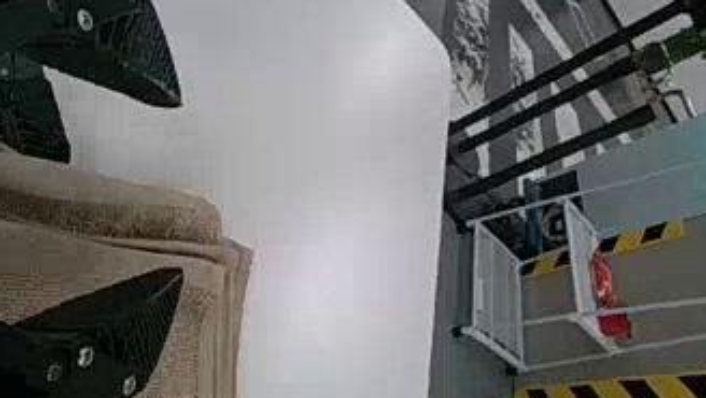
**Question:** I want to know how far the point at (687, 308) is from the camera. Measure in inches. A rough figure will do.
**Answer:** ~67in

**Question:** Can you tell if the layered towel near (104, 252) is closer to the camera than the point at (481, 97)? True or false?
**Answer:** true

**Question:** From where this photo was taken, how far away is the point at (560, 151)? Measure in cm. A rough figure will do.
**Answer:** ~192cm

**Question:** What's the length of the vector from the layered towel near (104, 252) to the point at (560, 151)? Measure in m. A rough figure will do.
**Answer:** ~1.97m

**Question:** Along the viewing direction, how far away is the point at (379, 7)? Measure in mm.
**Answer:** ~586mm

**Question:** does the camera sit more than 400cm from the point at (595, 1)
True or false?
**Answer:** true

